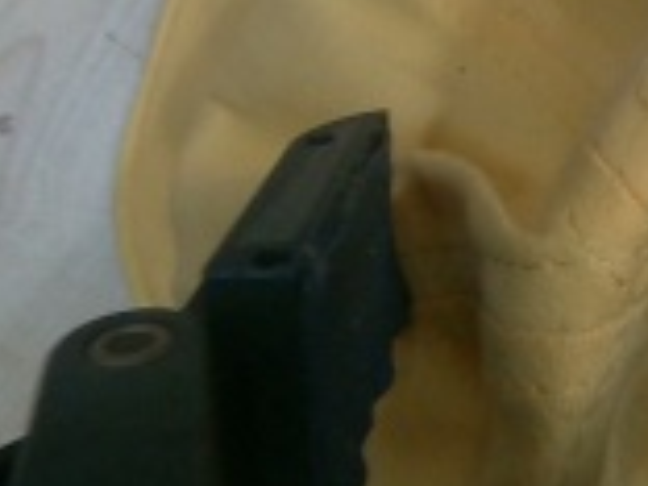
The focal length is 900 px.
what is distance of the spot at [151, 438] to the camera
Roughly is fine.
Around 3 in.
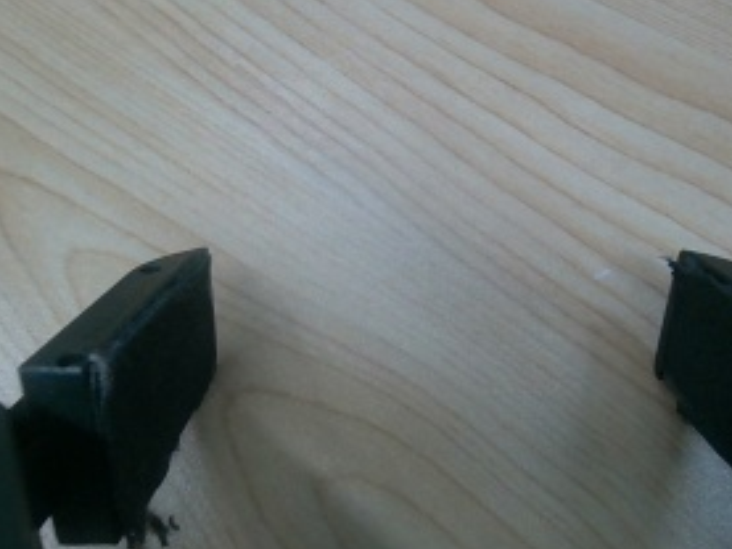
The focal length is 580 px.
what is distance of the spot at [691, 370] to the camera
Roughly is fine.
Around 3 in.
